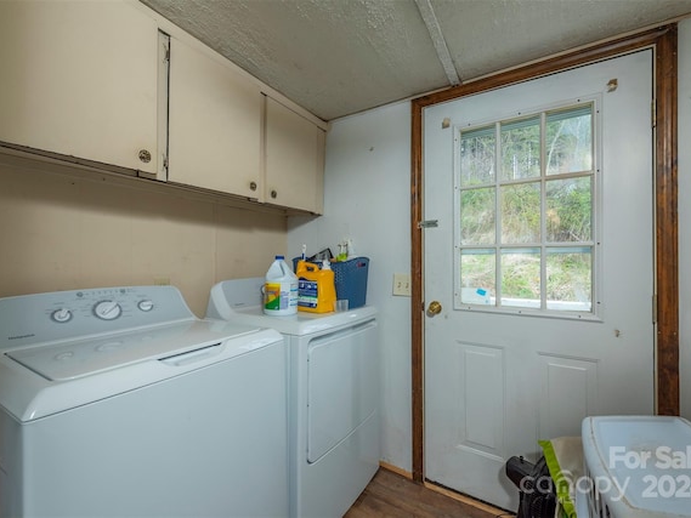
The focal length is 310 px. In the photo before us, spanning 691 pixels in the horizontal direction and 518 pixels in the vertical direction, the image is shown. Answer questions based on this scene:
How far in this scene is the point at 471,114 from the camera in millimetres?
1585

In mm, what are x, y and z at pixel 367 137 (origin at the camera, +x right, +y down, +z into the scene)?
(134, -747, 1889)

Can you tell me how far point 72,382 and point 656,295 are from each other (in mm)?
1896

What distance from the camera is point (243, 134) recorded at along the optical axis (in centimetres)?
148

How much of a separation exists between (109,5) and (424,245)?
159 cm

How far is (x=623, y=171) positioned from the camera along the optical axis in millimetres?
1256

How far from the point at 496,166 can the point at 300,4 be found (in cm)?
110

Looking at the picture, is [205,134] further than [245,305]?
No

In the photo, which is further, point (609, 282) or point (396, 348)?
point (396, 348)

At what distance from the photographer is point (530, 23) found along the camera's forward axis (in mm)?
1216

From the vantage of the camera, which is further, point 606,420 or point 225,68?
point 225,68

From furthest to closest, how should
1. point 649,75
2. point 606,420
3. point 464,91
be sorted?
point 464,91 > point 649,75 > point 606,420

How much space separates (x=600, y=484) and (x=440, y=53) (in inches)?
64.5

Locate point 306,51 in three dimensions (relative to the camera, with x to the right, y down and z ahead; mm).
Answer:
(-173, -926, 1371)

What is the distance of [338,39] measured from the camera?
1.30m

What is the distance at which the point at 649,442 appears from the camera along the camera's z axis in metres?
0.97

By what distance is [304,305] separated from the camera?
5.14ft

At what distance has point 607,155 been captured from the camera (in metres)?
1.28

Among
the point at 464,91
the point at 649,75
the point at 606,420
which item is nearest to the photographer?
the point at 606,420

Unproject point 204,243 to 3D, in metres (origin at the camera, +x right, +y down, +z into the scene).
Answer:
(-0.77, -0.09, 1.68)

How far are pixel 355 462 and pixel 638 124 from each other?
77.4 inches

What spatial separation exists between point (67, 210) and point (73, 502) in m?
1.05

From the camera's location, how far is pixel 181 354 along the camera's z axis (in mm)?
922
